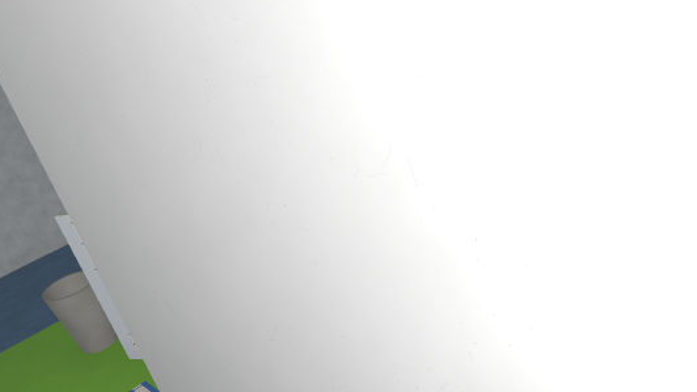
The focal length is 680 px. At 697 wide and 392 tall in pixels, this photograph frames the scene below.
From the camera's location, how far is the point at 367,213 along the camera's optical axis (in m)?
0.329

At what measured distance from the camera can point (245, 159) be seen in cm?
37.2

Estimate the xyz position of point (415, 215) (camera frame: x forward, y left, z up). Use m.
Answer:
(0.308, -0.031, -0.009)

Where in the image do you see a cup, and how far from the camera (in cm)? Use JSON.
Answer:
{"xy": [80, 312], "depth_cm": 89.9}

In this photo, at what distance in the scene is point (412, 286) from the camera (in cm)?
33.4

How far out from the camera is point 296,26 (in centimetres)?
30.0

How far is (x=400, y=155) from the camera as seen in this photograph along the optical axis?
11.68 inches

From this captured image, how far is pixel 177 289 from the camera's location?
505 millimetres

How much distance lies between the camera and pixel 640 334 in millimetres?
258

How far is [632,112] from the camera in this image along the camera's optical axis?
0.219 metres

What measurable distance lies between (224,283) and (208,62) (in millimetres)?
163

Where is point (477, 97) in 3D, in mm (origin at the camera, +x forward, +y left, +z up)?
(256, -49, 37)
